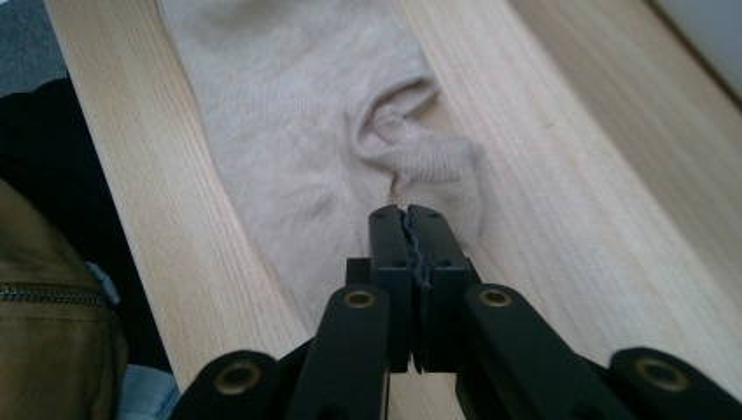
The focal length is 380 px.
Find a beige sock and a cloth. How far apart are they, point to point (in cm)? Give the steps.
Beige sock: at (312, 83), depth ≈ 15.1 cm
Cloth: at (63, 343), depth ≈ 17.5 cm
Gap across the image ≈ 16.4 cm
Depth gap = 17.5 - 15.1 = 2.4 cm
Distance = √(gap across the image² + depth gap²) = √(16.4² + 2.4²) = 16.6 cm
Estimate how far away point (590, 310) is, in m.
0.125
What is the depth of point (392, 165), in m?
0.131
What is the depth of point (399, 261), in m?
0.067
